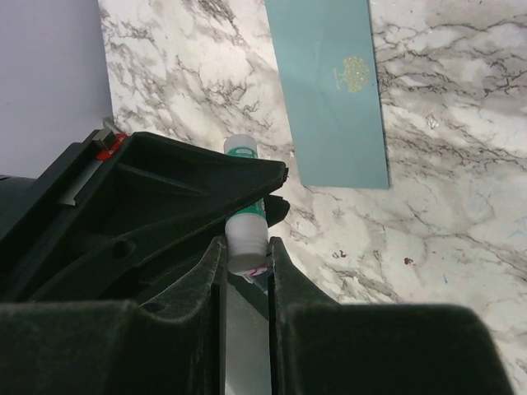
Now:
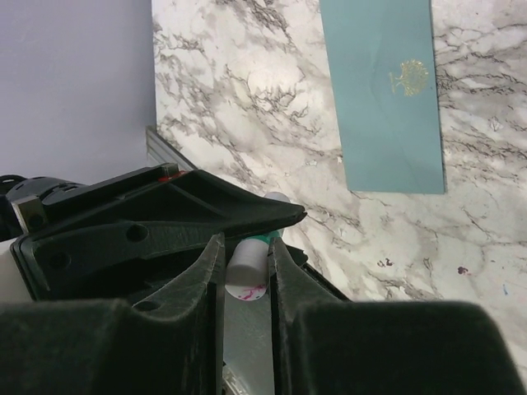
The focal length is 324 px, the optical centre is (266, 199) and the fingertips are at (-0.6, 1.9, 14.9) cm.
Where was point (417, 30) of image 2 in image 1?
[357, 25]
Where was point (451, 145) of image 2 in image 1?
[393, 141]
